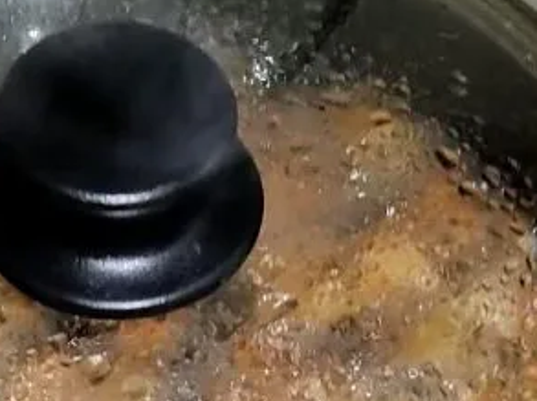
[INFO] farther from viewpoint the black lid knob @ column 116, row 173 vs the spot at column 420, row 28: the spot at column 420, row 28
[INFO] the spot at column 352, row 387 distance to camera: 60.7 cm
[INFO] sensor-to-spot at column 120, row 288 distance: 59.7 cm
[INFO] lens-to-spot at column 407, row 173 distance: 63.8 cm
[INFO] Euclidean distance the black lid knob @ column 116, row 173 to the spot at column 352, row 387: 8.7 cm
